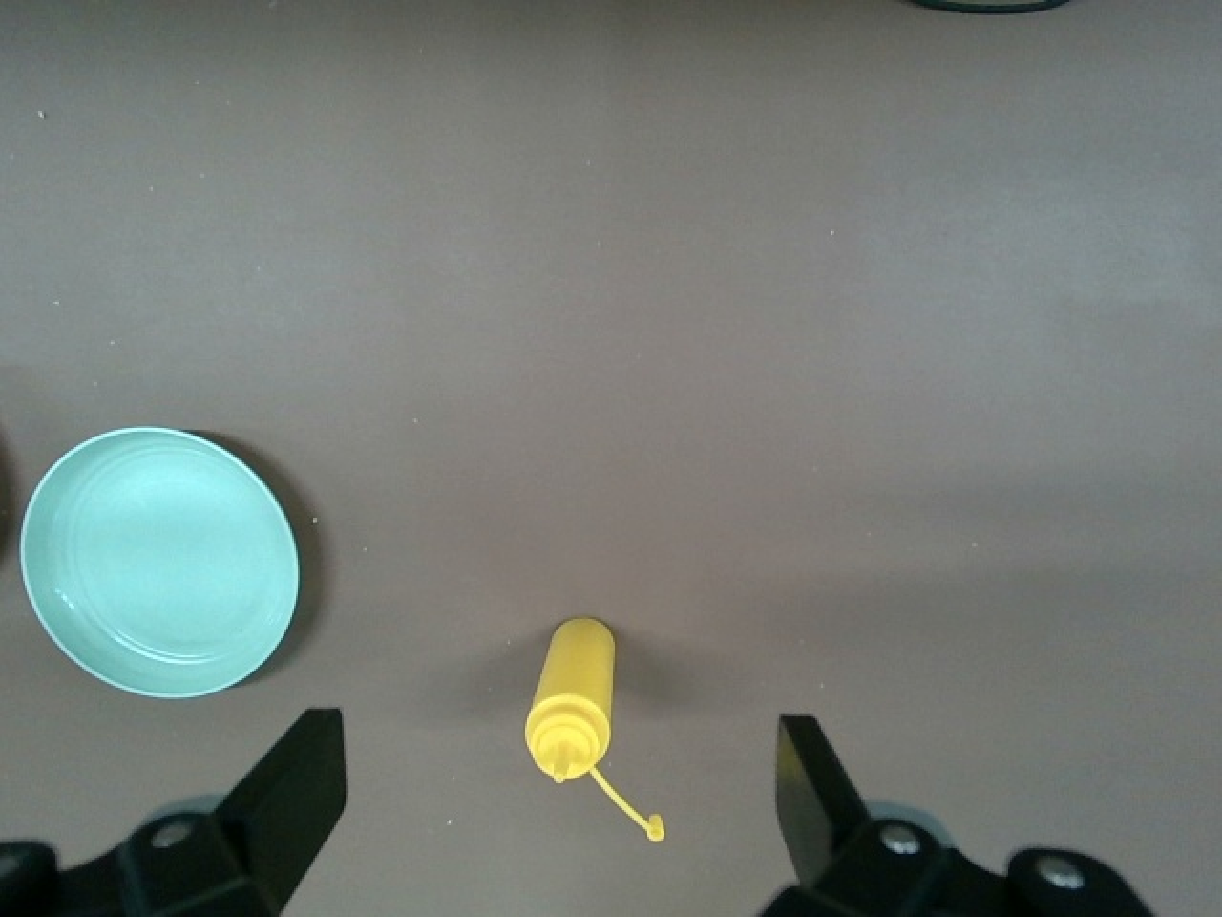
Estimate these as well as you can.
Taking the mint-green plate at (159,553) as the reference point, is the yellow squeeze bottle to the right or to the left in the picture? right
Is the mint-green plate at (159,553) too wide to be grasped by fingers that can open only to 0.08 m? yes
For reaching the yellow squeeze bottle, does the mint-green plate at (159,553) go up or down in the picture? down
